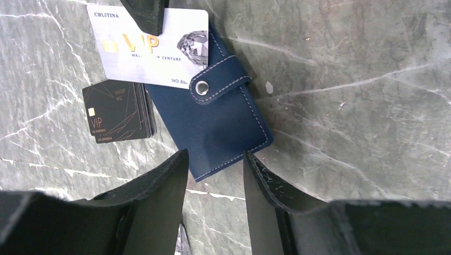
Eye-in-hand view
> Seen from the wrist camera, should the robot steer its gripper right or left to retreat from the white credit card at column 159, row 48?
right
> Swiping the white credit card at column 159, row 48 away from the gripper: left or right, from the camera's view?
left
